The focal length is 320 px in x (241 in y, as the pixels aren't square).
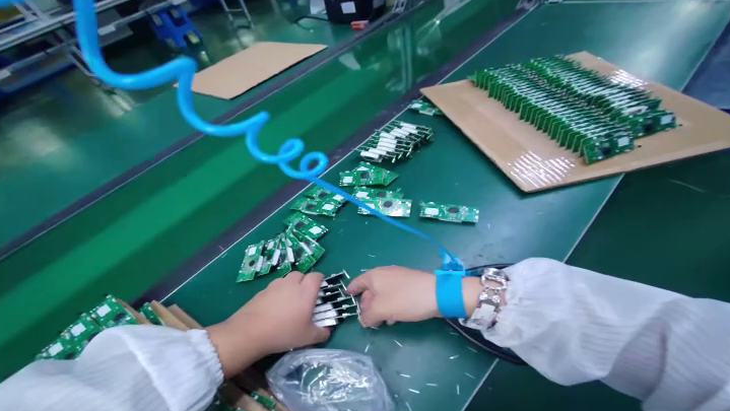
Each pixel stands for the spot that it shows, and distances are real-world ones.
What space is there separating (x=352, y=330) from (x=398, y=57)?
117.1 cm

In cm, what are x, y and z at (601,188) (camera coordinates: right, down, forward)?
(29.4, -2.4, 45.2)

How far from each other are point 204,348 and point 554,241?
394mm

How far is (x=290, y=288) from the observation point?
299 mm

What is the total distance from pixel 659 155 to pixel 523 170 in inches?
7.09

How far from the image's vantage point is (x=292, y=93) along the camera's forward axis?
0.766 meters

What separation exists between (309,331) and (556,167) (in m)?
0.412

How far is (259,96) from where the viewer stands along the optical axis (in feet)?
2.538

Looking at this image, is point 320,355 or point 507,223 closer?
point 320,355

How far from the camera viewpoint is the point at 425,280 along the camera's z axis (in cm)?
26.4

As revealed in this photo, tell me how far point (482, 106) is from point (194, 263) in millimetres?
561

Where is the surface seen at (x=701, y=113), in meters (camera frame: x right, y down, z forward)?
(0.444, -0.156, 0.513)

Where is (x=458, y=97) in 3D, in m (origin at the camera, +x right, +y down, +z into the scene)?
(0.155, -0.242, 0.614)

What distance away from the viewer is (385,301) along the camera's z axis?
0.867ft

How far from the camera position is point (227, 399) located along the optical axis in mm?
234

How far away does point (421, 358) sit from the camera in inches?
11.79

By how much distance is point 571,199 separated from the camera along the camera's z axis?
1.447 feet

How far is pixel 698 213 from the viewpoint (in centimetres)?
166.8

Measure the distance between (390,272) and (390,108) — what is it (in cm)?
47.8
